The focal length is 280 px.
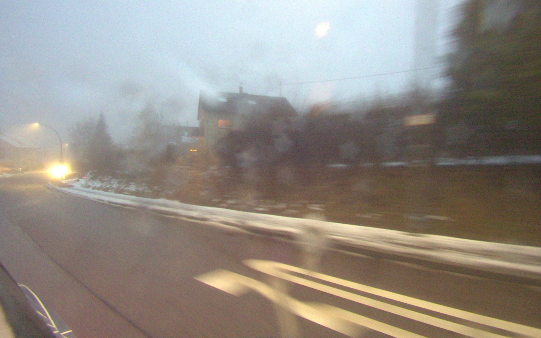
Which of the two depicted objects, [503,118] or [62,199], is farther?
[62,199]

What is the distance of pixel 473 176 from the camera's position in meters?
6.71

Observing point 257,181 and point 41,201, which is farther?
point 41,201

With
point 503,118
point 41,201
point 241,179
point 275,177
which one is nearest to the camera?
point 503,118

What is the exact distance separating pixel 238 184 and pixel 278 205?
2.80m

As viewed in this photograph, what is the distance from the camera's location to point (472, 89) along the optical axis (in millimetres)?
6167

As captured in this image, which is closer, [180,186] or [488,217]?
[488,217]

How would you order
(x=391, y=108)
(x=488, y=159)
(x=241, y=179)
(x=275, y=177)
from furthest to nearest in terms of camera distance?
(x=241, y=179) > (x=275, y=177) > (x=391, y=108) > (x=488, y=159)

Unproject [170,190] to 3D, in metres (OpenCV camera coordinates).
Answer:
(-4.41, 1.00, 12.99)

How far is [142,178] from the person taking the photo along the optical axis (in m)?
17.7

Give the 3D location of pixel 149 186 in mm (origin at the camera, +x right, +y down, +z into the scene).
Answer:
(-6449, 965, 15517)

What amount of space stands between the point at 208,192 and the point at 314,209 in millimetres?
5235

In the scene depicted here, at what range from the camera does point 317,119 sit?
952cm

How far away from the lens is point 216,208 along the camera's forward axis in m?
10.7

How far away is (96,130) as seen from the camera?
58.8 metres

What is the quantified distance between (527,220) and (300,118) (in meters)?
6.36

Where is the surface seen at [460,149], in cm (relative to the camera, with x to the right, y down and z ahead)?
(481, -43, 695)

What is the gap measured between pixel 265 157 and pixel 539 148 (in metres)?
7.60

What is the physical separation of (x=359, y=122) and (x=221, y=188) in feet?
19.8

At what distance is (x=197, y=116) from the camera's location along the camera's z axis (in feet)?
139

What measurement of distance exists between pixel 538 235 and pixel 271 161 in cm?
784

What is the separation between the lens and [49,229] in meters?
7.65

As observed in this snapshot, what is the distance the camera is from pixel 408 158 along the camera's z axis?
8.00m
